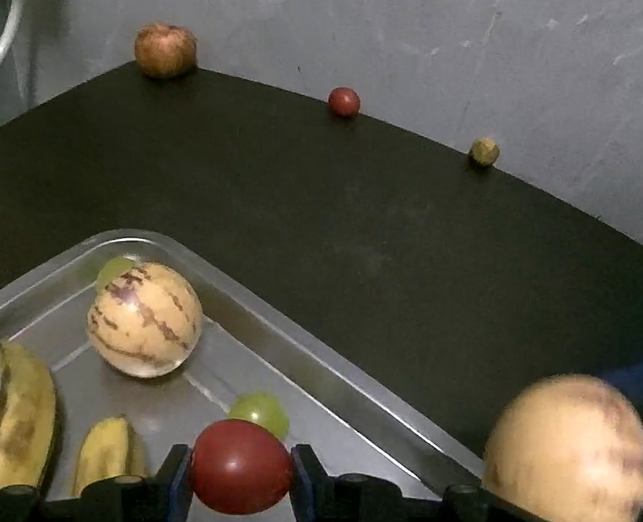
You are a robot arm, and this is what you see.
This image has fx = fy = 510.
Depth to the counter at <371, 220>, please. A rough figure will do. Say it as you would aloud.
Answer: thirty-six centimetres
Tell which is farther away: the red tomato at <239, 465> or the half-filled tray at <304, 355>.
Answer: the half-filled tray
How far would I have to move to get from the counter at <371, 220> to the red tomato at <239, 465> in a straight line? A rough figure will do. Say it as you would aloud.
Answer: twenty-six centimetres
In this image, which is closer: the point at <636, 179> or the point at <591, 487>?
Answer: the point at <591, 487>
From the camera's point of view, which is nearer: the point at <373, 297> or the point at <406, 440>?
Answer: the point at <406, 440>
